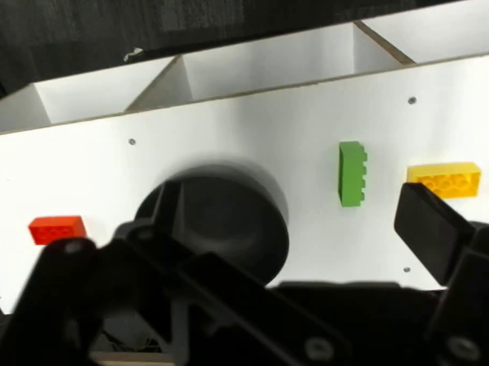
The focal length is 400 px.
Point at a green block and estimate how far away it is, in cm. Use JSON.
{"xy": [349, 175], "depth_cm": 41.3}
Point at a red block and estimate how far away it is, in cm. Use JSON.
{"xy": [57, 229], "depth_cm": 50.8}
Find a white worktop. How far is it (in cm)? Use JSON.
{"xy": [96, 178], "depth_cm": 48.9}
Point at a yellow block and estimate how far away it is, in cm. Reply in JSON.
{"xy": [446, 175], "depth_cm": 40.8}
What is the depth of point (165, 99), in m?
0.573
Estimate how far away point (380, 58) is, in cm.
50.3
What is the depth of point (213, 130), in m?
0.439
